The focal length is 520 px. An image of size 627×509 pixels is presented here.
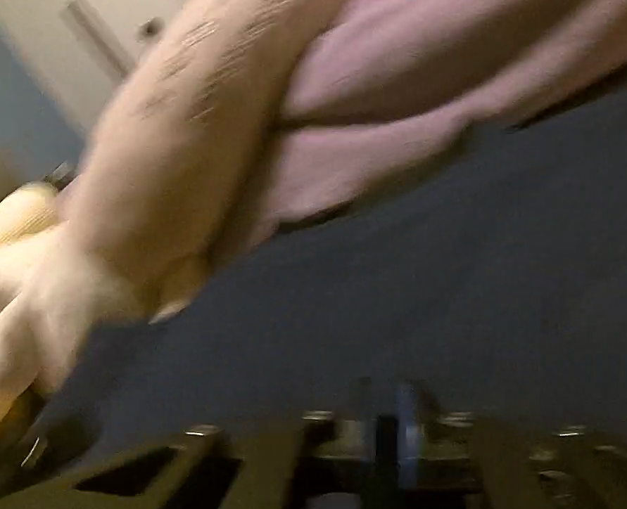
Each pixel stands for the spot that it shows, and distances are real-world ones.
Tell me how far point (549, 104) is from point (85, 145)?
2464 mm

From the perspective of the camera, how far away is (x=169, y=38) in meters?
0.428

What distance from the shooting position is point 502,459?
7.5 cm

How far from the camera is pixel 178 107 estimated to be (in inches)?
15.94

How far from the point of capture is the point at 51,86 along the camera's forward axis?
224.6 cm

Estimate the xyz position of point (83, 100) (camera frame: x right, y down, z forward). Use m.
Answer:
(-1.103, -0.720, 2.247)

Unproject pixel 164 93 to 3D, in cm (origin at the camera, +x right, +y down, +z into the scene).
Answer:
(-12.5, -13.1, 40.8)

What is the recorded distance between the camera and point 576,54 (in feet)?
0.889

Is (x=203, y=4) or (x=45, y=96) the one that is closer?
(x=203, y=4)

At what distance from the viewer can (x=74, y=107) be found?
2286 mm

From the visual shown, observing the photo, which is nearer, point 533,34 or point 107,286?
point 533,34

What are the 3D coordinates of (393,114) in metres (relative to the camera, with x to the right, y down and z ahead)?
(0.055, -0.100, 0.363)

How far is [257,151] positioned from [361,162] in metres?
0.108

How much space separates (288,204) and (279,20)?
153 mm

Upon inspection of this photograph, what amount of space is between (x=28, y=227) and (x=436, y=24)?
760mm

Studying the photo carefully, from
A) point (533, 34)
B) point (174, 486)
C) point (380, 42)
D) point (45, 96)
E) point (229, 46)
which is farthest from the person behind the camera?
point (45, 96)

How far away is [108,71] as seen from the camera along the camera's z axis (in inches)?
84.10

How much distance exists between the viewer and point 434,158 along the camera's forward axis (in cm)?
33.5

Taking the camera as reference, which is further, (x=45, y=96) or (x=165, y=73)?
(x=45, y=96)

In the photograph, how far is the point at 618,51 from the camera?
0.855 feet

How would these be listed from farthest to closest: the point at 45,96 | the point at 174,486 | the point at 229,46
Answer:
the point at 45,96, the point at 229,46, the point at 174,486

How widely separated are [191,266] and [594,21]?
1.231 feet

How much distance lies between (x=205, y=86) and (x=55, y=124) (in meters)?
2.252
